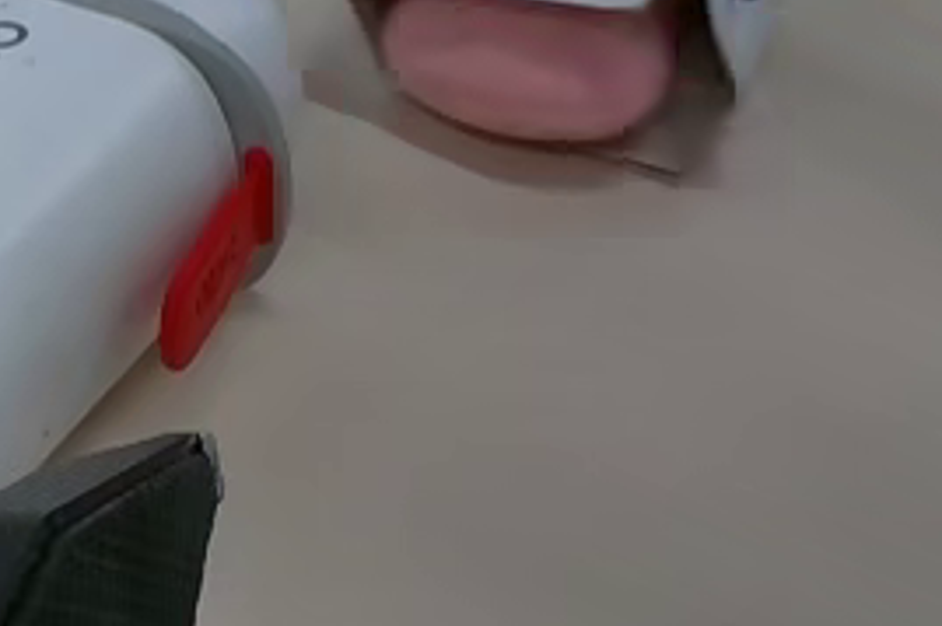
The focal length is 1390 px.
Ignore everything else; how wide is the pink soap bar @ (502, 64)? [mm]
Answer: 22 mm.
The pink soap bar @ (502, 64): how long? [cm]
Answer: 4.8 cm.
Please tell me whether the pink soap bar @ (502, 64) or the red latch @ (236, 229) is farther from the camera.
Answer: The pink soap bar.
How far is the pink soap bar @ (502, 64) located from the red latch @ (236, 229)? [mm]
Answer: 65 mm.
